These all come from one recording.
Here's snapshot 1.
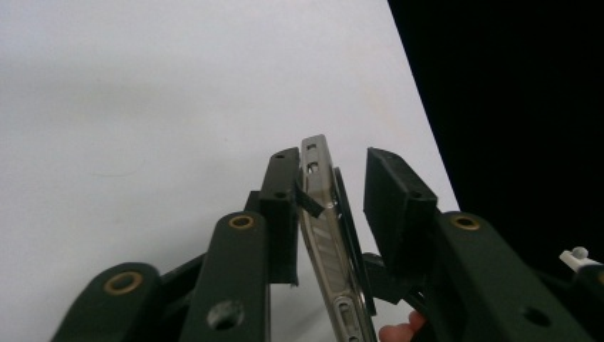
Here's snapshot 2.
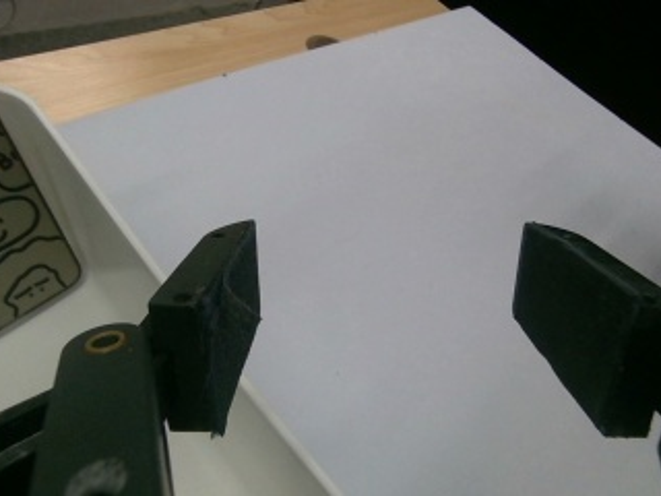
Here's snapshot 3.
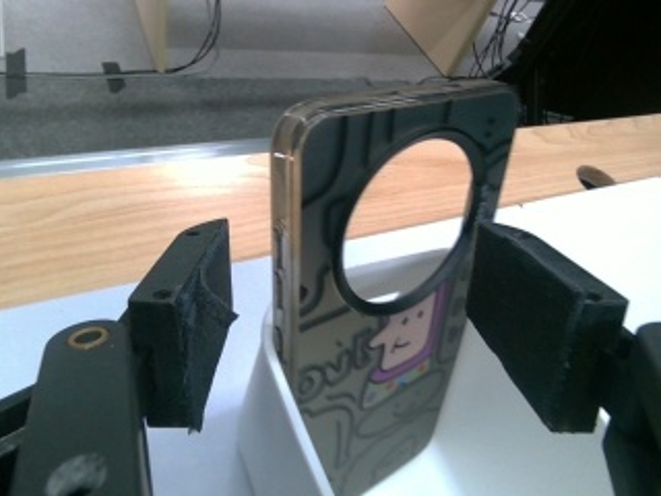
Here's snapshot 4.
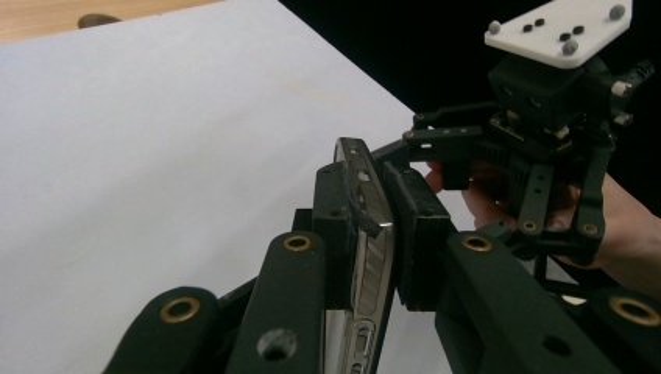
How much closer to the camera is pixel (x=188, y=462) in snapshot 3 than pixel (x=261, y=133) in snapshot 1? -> 5.6 centimeters.
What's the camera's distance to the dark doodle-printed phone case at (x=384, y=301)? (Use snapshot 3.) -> 13.6 centimeters.
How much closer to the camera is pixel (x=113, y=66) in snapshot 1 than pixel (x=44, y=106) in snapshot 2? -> 16.5 centimeters.
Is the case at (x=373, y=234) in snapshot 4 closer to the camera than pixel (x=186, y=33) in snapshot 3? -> Yes.
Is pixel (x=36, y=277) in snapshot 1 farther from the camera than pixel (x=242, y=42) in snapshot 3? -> No.
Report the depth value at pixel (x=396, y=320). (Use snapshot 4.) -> 29.2 centimeters.
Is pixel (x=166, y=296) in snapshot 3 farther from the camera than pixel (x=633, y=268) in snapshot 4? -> No.
